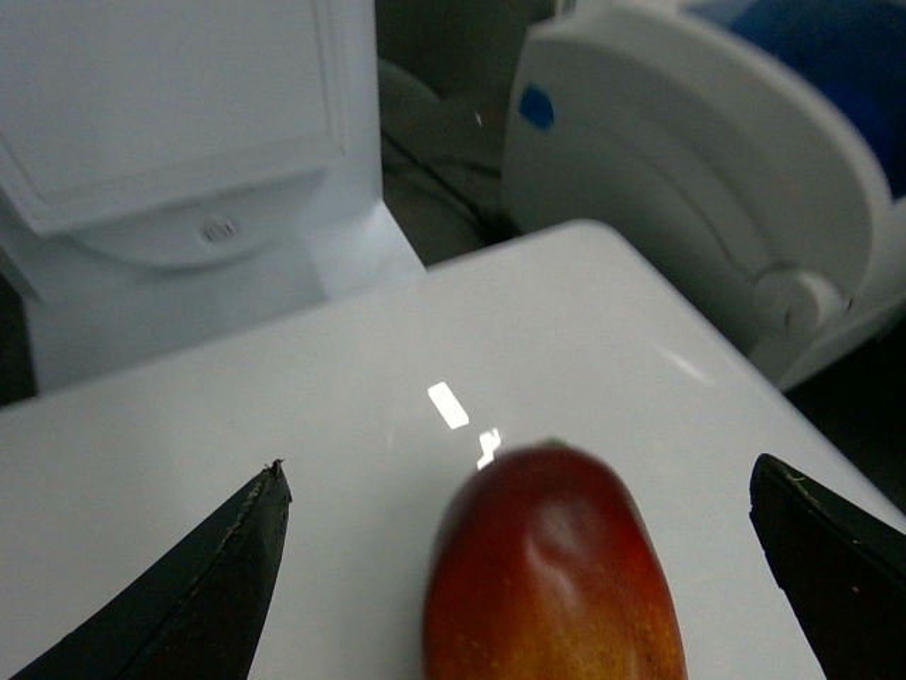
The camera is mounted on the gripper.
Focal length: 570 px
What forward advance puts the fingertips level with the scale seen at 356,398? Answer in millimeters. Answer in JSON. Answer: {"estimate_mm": 116}
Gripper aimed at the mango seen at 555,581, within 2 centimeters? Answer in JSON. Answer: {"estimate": false}
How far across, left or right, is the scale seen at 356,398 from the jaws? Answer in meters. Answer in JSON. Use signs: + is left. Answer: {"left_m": 0.053}
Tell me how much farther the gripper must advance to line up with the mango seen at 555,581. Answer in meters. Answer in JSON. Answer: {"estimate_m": 0.010}
